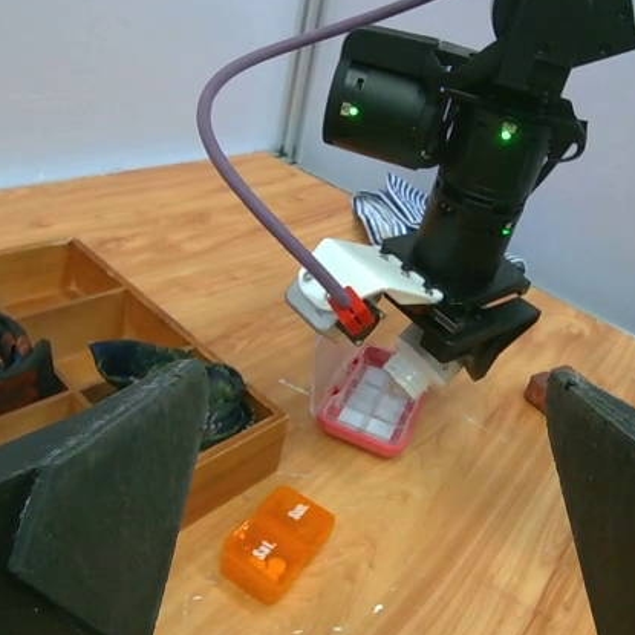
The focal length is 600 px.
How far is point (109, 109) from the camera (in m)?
0.714
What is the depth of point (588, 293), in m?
0.795
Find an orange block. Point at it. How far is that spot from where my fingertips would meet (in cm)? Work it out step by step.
Where the fingertips would meet: at (370, 378), depth ≈ 14.9 cm
Orange block: at (267, 551), depth ≈ 31.3 cm
Forward = object depth - fingertip depth = 31.3 - 14.9 = 16.4 cm
Right of the fingertips ≈ -5.5 cm
Down from the fingertips ≈ 11.2 cm
Total distance = √(forward² + right² + down²) = √(16.4² + (-5.5)² + 11.2²) = 20.6 cm
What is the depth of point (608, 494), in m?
0.108
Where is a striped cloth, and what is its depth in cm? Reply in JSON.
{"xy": [389, 213], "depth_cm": 74.8}
